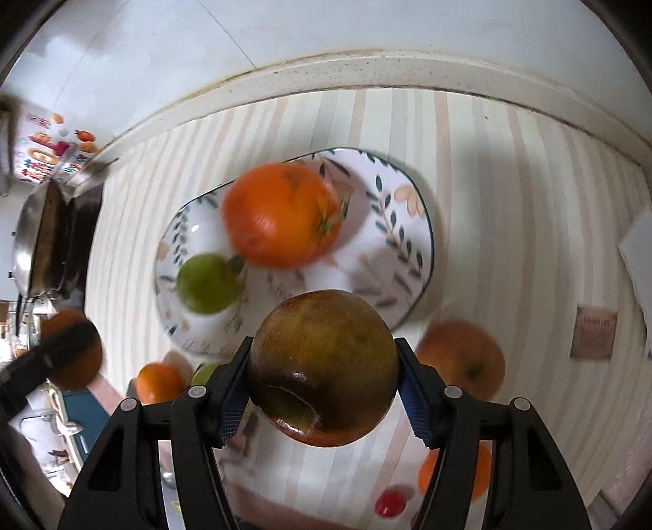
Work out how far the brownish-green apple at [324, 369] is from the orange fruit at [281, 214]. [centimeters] 9.6 centimeters.
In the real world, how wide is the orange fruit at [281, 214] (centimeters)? 7.9 centimeters.
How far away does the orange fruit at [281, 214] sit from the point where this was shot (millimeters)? 141 millimeters.
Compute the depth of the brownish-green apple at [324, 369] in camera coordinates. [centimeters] 7.4 centimeters.
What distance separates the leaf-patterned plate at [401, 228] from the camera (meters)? 0.177 meters.
